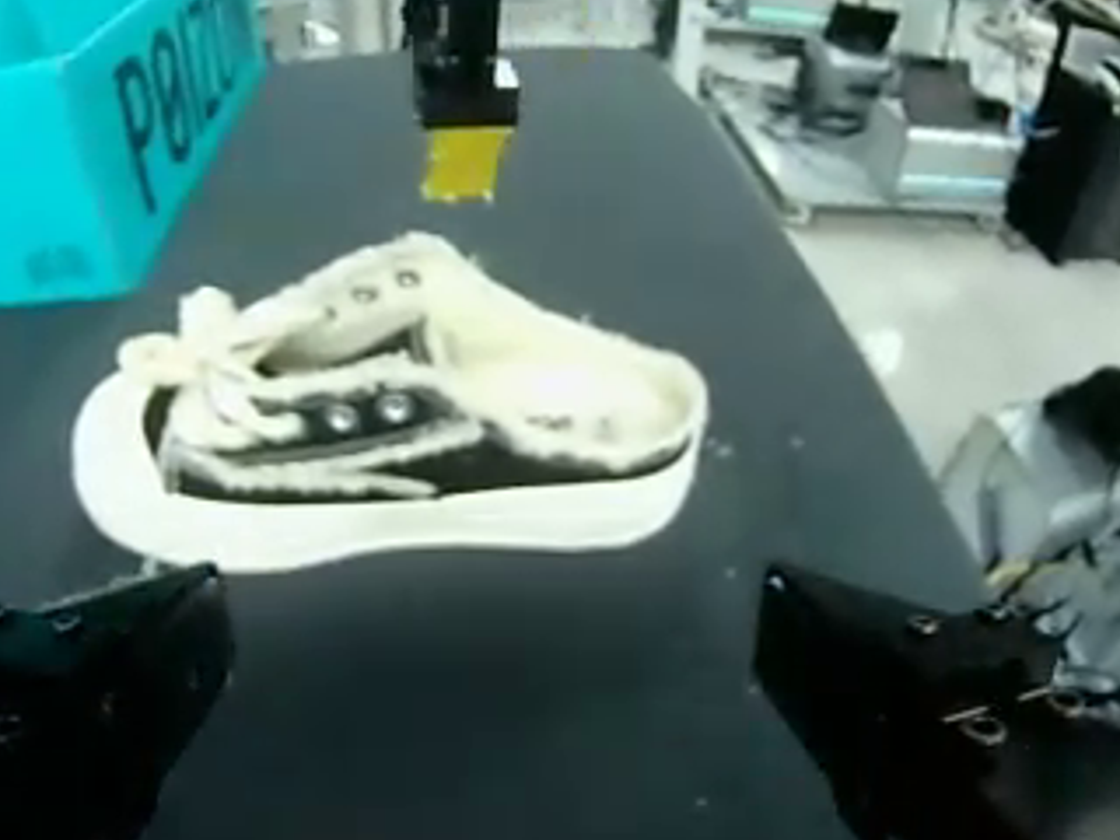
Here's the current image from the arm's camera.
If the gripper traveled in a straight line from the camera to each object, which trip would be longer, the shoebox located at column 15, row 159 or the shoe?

The shoebox

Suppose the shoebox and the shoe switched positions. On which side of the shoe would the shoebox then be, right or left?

Right

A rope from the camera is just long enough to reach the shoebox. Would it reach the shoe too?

Yes

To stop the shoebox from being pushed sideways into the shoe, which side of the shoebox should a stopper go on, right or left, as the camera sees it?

Right

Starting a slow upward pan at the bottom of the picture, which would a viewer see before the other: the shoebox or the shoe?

The shoe

